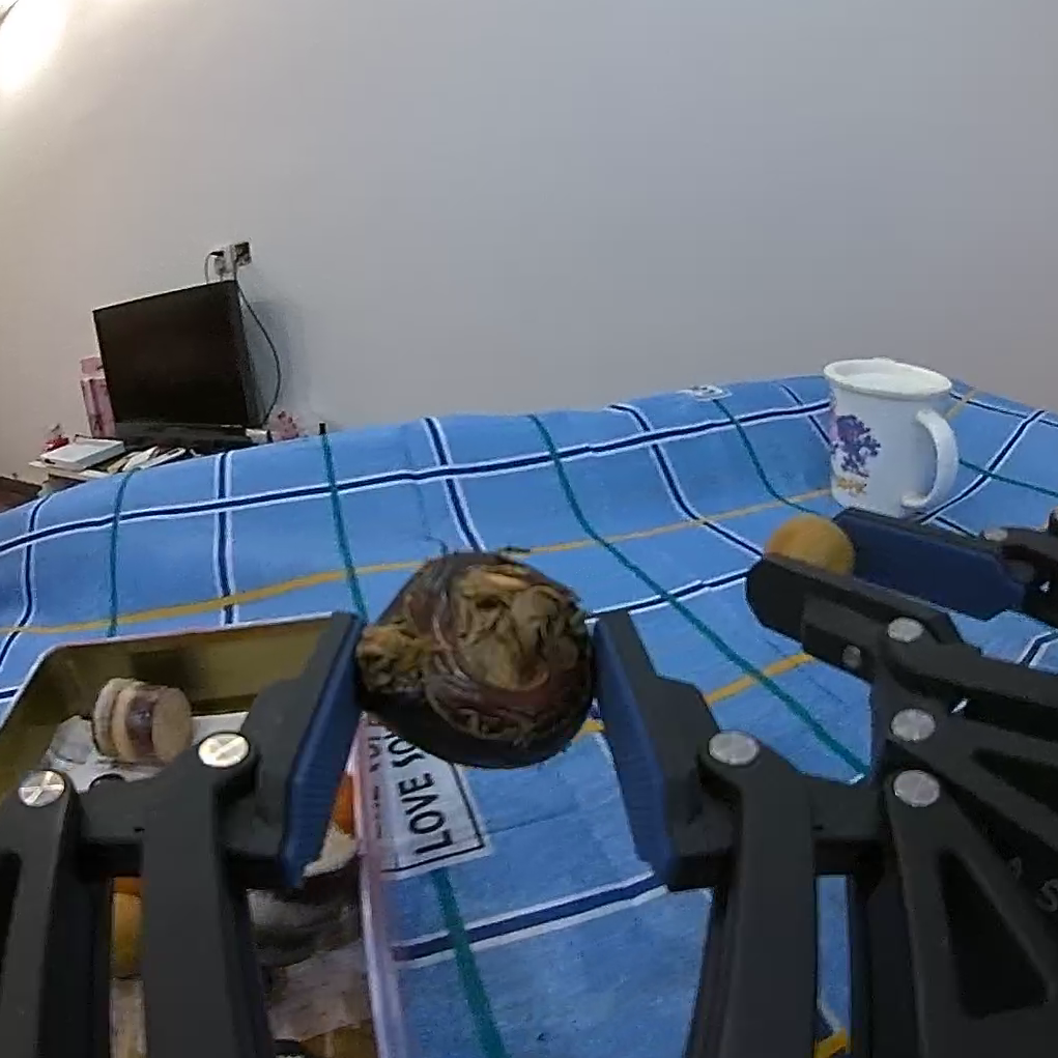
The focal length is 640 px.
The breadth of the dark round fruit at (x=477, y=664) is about 0.041 metres.
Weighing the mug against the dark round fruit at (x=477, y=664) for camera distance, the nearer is the dark round fruit.
